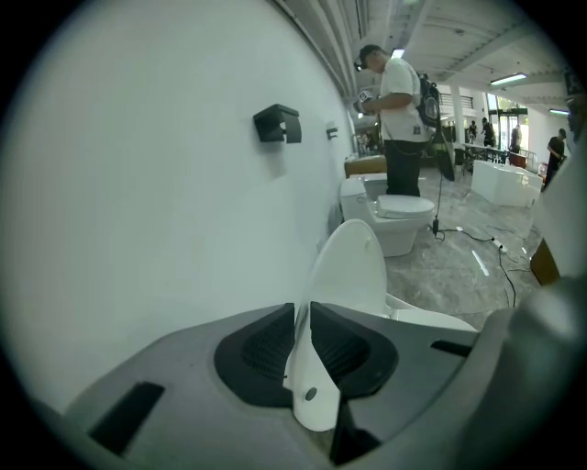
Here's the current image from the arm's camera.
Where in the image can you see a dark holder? (278, 124)
